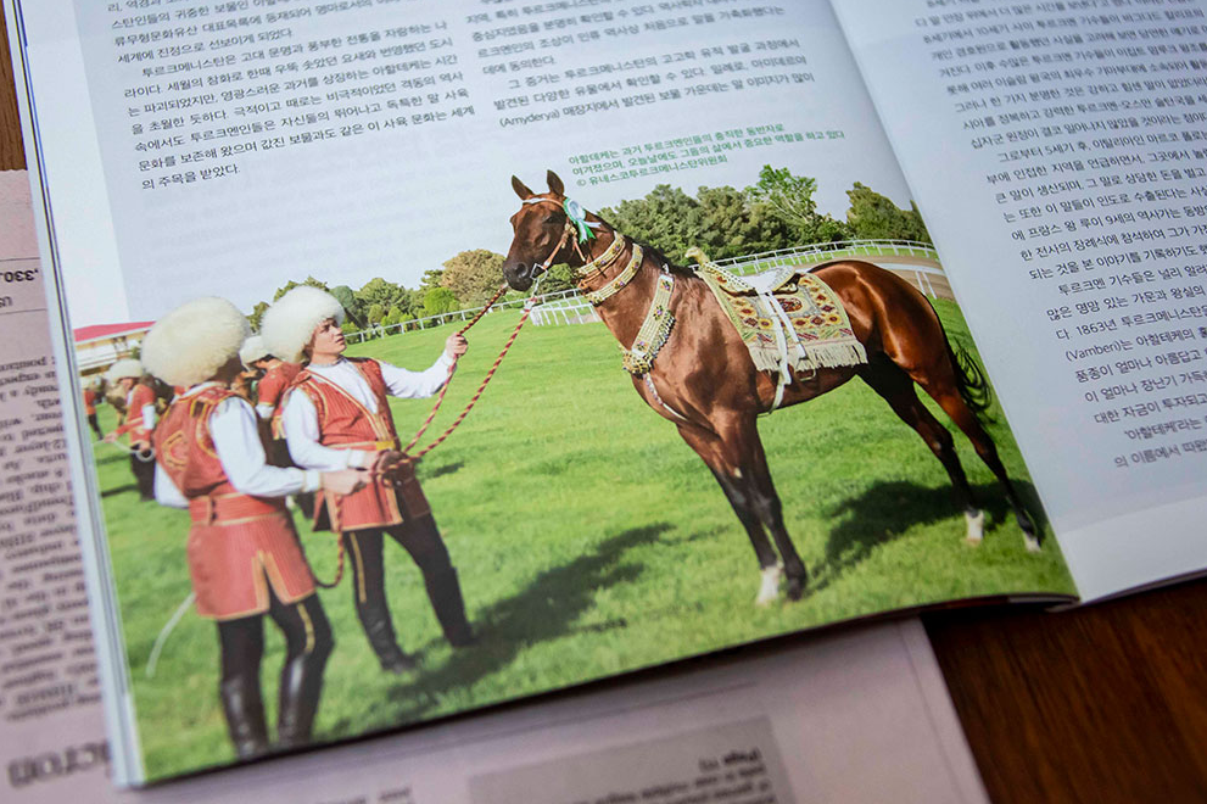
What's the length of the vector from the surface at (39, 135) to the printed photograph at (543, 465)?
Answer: 14.4 cm.
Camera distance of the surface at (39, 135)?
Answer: 29.3 cm.
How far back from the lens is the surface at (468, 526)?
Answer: 26.9 cm.
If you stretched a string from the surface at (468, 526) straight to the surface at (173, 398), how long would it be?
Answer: 7.1 cm.
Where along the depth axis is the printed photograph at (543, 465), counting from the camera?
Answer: 27.8 cm.
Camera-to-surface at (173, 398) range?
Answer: 27.1 cm.
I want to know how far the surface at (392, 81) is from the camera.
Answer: 31.4 cm.
